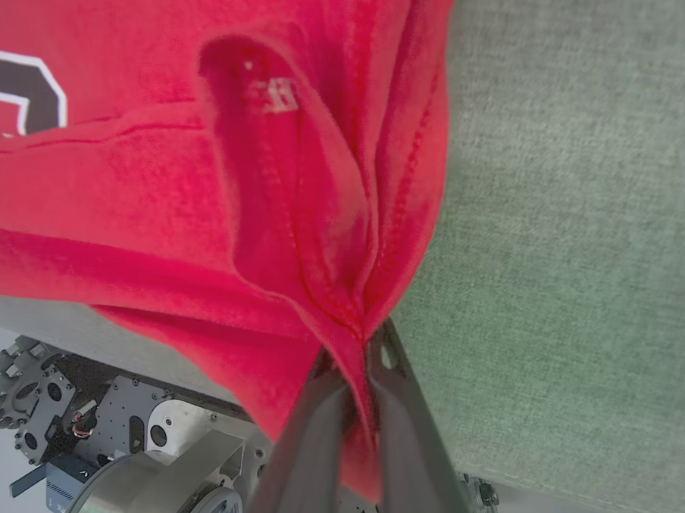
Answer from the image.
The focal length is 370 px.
(1) So how far is the surface at (x=436, y=271) from the surface at (x=64, y=216)? Tell me briefly.
Solution: About 12.7 cm apart.
(2) dist the surface at (x=120, y=253) to the surface at (x=35, y=239)? Tell me briefly.
Solution: Looks like 4.2 cm.
(3) For this image, is the surface at (x=565, y=175) less than 5.9 cm away from the camera?
Solution: No.
(4) Report the point-to-point distance between the surface at (x=680, y=79) and the surface at (x=565, y=175). Tell me briefly.
Solution: Straight line: 3.1 cm.
(5) Compute the depth of the surface at (x=680, y=79) in camera coordinates. Answer in a sentence.
Solution: The camera is 7.9 cm from the surface at (x=680, y=79).
(6) distance from camera to the surface at (x=436, y=271)? Answer in a sentence.
Solution: It's 10.6 cm away.
(7) Determine whether the surface at (x=35, y=239) or the surface at (x=675, y=248) is closer to the camera. Tell me briefly.
Solution: the surface at (x=675, y=248)
(8) How far back from the lens is the surface at (x=64, y=216)? Tell me briefly.
Solution: About 13.0 cm.
